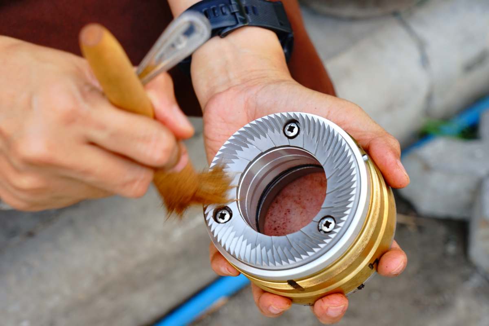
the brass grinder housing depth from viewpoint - 17.1 inches
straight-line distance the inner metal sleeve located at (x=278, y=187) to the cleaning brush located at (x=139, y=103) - 5.4 inches
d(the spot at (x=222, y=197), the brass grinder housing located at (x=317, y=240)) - 2.8 inches
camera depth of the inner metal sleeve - 19.9 inches
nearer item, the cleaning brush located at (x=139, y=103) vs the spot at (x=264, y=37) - the cleaning brush located at (x=139, y=103)
